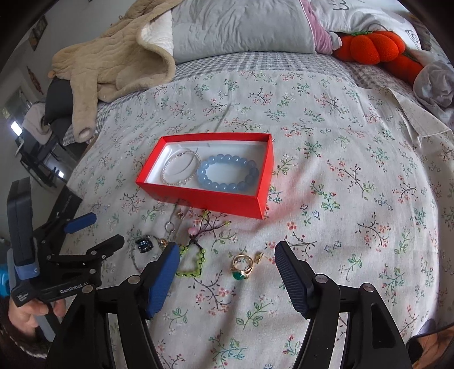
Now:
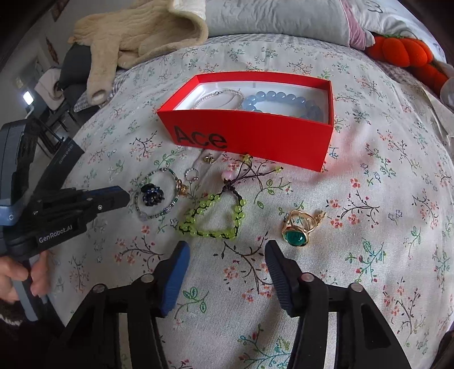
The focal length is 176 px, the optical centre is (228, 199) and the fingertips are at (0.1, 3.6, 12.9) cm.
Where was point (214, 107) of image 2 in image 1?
[178, 174]
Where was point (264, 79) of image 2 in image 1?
[216, 138]
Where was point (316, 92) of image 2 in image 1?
[258, 148]
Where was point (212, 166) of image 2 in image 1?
[183, 221]
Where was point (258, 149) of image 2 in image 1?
[212, 208]
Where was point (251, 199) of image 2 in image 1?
[209, 247]
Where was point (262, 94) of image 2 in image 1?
[213, 158]
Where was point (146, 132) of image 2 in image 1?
[131, 187]
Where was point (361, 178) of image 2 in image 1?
[298, 220]
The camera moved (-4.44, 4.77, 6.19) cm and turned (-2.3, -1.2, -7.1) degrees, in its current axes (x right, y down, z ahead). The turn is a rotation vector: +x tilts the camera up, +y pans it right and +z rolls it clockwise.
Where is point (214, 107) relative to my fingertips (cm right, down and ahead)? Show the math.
Match in image 1: (178, 174)
Lens distortion: too large to triangulate
Depth by eye ≈ 18.1 cm
Right of the camera ≈ -1.5 cm
Down from the camera ≈ -10.6 cm
Offset = (right, down, depth) - fingertips = (-1.5, -10.6, 18.1) - (0.1, 3.6, 12.9) = (-1.6, -14.2, 5.2) cm
Between the fingers? no
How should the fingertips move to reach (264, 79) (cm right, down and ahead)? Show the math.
Match in image 1: (216, 138)
Lens distortion: too large to triangulate
Depth by eye ≈ 17.0 cm
Right of the camera ≈ 4.3 cm
Down from the camera ≈ -14.3 cm
Offset = (right, down, depth) - fingertips = (4.3, -14.3, 17.0) - (0.1, 3.6, 12.9) = (4.2, -17.9, 4.1) cm
Between the fingers? no
